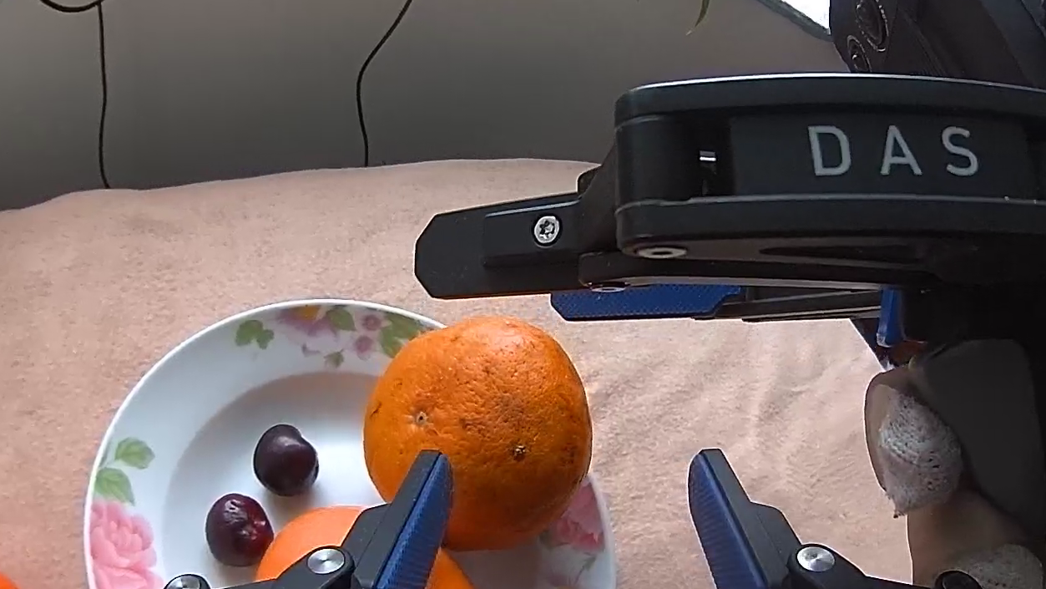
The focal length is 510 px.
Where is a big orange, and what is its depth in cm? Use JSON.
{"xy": [487, 392], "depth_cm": 13.5}
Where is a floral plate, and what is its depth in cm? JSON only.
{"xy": [300, 362], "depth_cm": 17.5}
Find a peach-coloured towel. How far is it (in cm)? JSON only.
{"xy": [148, 252], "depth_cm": 18.9}
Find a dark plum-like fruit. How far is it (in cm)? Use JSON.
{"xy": [240, 531], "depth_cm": 12.7}
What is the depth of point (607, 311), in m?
0.150
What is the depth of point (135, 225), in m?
0.193
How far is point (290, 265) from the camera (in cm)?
22.3
